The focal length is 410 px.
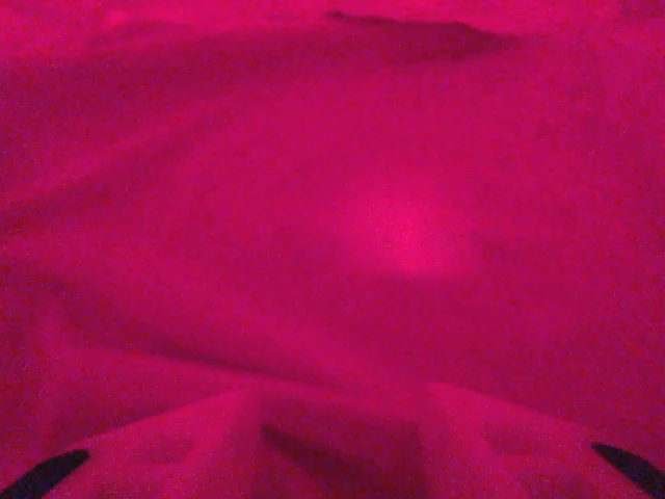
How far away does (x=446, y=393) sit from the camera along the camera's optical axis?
83 mm

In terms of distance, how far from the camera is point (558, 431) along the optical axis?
0.220 feet

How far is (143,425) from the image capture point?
2.85 inches

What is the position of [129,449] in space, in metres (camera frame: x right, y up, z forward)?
(-0.034, -0.033, 0.066)

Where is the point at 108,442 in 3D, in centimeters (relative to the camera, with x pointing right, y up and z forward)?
(-3.8, -3.2, 6.7)

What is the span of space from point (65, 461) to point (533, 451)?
0.075 m

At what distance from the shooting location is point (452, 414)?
0.074m

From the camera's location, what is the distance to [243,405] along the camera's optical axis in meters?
0.082

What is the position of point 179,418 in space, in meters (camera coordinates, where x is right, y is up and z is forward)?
(-0.029, -0.031, 0.075)

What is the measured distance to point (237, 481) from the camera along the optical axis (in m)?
0.078

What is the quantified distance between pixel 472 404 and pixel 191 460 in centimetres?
5.1

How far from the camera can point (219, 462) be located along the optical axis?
6.7cm

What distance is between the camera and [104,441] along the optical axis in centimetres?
6.8

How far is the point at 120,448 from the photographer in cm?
6.6
